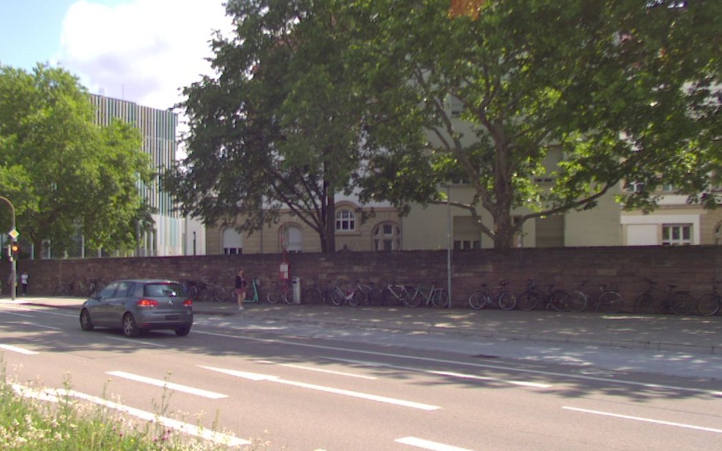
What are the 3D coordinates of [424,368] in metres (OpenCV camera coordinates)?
(1.10, 2.49, 12.22)

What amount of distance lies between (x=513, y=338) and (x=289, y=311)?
36.3ft

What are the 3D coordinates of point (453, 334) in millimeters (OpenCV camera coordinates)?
(2458, 2912, 18948)

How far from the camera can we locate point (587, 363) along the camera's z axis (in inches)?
545

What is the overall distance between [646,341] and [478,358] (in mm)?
4028

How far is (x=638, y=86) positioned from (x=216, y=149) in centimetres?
1488

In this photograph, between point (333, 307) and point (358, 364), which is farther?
point (333, 307)

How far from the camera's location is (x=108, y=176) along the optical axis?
42.9 meters

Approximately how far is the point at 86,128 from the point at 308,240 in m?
17.8

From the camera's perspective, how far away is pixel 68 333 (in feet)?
59.6

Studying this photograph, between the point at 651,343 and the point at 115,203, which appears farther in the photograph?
the point at 115,203

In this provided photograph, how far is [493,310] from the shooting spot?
83.8ft

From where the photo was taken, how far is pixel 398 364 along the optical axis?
1293 cm

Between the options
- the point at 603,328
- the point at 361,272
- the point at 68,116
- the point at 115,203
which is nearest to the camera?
the point at 603,328

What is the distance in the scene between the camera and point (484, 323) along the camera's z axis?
2065 centimetres

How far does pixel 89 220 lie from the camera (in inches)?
1958

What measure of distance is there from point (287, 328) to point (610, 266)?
11003 mm

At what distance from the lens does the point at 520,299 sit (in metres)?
24.8

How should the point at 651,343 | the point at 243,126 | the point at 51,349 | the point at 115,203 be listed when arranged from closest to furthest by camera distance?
1. the point at 51,349
2. the point at 651,343
3. the point at 243,126
4. the point at 115,203

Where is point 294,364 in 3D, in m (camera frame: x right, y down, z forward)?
(-1.25, 2.52, 12.51)

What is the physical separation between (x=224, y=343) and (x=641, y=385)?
378 inches

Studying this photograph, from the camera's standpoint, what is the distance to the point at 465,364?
43.1 feet

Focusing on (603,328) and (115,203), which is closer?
(603,328)
